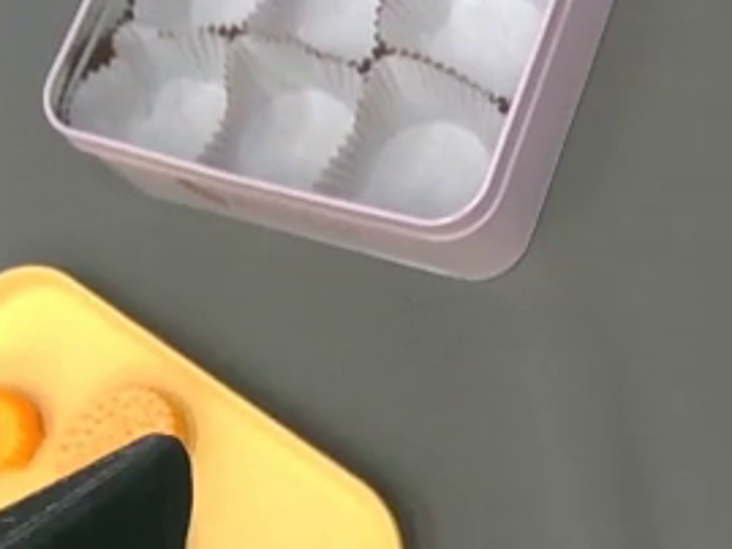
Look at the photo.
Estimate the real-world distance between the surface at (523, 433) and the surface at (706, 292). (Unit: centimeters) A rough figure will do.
~8 cm
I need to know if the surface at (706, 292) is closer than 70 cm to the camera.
yes
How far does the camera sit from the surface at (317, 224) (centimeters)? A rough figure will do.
~40 cm
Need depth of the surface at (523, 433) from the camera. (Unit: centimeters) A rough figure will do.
~37 cm
